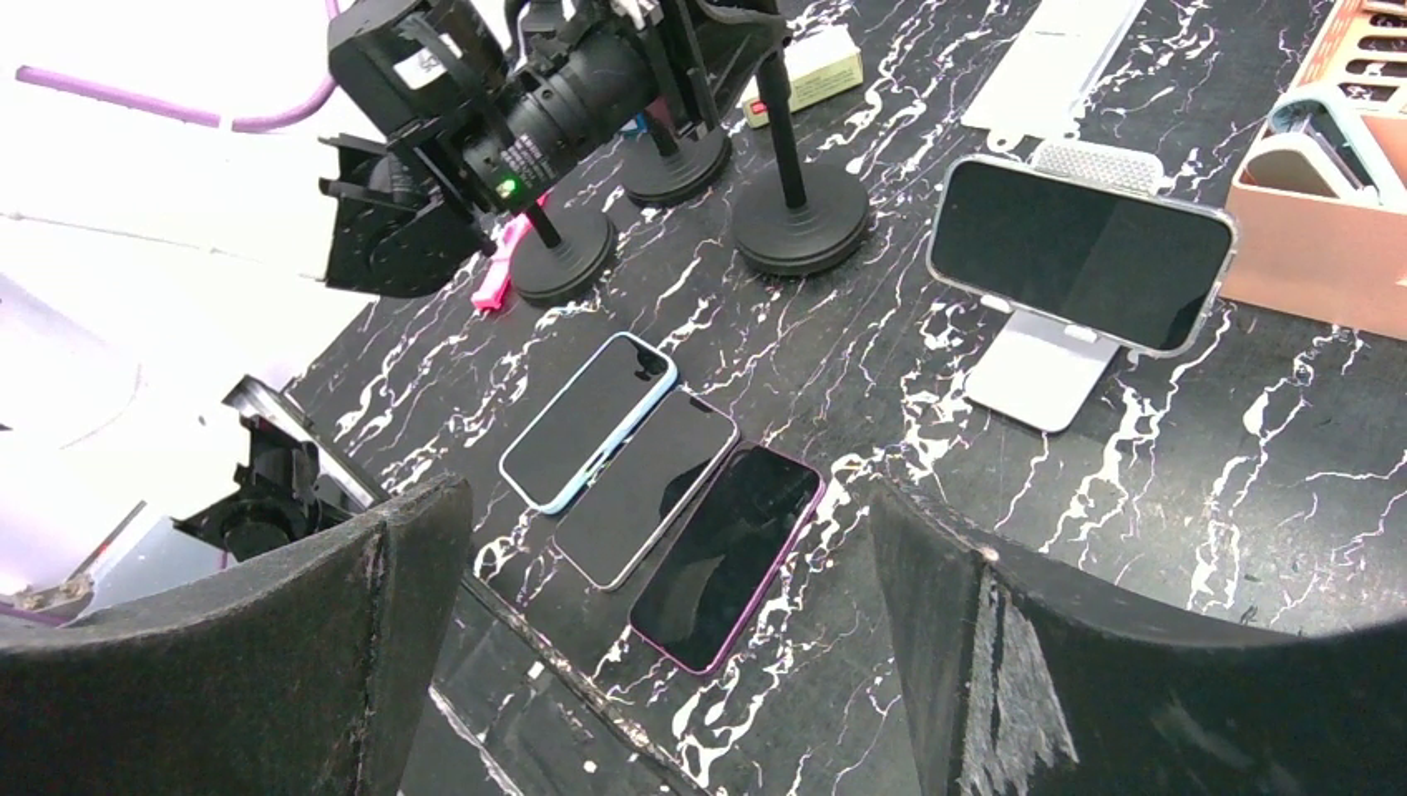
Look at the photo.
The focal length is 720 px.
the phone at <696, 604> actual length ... 14.5 centimetres.
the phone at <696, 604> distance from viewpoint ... 44.9 centimetres.
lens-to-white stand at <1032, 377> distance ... 44.3 centimetres.
